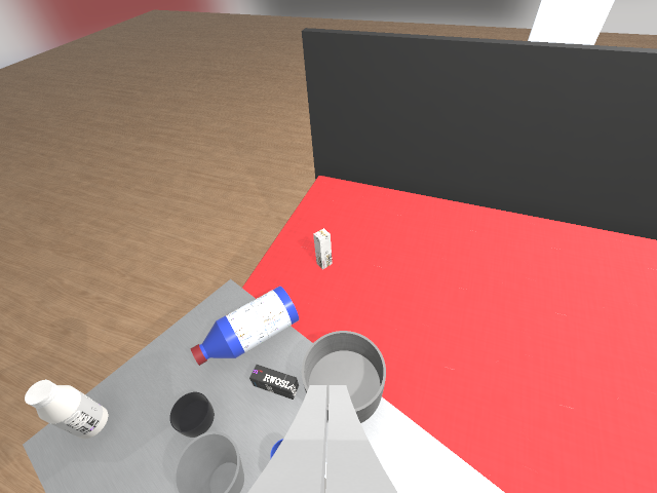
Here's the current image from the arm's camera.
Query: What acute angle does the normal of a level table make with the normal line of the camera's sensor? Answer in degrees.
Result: 43
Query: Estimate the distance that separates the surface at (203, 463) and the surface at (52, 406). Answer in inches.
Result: 7.9
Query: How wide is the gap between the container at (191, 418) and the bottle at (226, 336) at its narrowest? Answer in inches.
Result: 1.6
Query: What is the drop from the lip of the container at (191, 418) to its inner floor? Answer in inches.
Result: 1.1
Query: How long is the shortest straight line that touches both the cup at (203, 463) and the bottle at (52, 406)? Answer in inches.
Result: 6.7
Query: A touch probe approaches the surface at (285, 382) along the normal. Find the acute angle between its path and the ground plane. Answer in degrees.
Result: 90
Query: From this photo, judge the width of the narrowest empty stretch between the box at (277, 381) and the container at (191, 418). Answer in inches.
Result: 2.5
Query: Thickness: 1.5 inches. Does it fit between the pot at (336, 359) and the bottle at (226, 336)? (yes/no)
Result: yes
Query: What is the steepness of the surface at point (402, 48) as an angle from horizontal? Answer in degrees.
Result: 90
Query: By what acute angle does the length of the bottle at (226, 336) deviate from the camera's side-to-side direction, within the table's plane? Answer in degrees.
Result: 34
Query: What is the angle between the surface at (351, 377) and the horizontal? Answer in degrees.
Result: 0
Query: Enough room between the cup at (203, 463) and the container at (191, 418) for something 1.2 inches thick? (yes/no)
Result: yes
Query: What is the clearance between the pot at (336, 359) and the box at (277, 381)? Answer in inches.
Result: 0.4
